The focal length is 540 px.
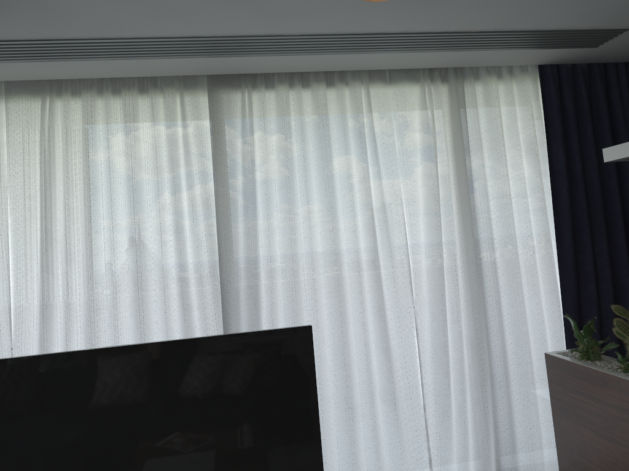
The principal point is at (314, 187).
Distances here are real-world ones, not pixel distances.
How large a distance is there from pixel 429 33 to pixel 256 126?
3.66 ft

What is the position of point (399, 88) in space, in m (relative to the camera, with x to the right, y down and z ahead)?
(0.52, -0.61, 3.34)

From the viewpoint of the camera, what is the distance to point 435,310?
3200 millimetres

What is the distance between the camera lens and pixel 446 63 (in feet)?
10.6

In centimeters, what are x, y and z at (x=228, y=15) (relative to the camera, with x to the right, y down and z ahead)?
(-37, -74, 231)

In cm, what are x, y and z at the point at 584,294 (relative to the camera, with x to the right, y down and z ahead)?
(166, 66, 333)

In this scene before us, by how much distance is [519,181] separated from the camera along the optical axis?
11.1ft

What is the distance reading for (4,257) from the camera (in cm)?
289

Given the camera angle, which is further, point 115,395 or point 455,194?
point 455,194

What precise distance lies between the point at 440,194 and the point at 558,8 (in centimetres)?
125

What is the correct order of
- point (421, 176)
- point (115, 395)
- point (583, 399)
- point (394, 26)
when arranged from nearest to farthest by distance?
point (115, 395), point (583, 399), point (394, 26), point (421, 176)

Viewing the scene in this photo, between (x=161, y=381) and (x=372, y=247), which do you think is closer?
(x=161, y=381)

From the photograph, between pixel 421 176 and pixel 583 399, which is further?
pixel 421 176

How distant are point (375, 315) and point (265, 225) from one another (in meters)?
0.83

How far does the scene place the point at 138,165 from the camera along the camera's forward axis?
3.04 m

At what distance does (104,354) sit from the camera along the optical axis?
1657 millimetres

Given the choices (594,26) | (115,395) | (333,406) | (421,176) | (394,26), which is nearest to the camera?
(115,395)

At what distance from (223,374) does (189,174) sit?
1.57 meters

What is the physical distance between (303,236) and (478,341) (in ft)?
3.97

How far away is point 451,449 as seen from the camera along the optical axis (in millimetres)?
3100

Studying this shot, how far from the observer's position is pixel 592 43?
3075 millimetres

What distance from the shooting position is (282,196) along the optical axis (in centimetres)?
314

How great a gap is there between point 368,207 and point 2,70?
81.2 inches
